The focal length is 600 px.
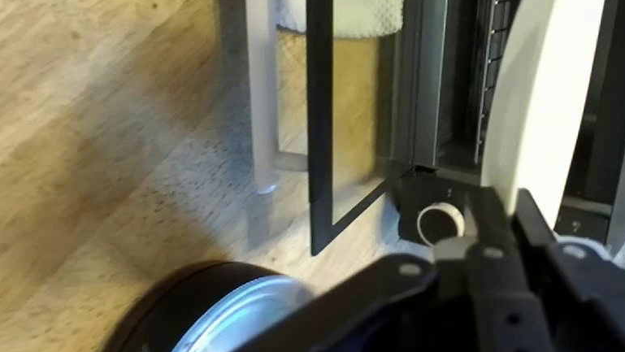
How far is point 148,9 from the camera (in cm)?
33.2

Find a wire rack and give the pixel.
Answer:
(497, 15)

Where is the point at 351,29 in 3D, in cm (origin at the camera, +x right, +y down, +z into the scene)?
(2.9, -11.0, 44.1)

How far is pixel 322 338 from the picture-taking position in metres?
0.10

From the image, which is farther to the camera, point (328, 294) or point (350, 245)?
point (350, 245)

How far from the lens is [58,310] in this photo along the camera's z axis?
34.4 cm

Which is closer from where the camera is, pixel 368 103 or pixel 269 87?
pixel 269 87

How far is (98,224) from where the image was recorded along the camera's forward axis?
347mm

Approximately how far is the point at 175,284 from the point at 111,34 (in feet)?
0.53

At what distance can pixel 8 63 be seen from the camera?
0.947ft

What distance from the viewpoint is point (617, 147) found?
43.2 cm

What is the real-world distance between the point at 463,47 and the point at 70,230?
402mm

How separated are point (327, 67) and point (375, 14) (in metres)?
0.11

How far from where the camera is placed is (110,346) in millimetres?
375

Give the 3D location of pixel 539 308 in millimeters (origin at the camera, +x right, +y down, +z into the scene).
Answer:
(38, 22, 97)

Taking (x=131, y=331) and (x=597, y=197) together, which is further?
(x=597, y=197)

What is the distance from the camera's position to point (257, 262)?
458 mm

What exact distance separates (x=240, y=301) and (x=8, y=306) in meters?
0.12
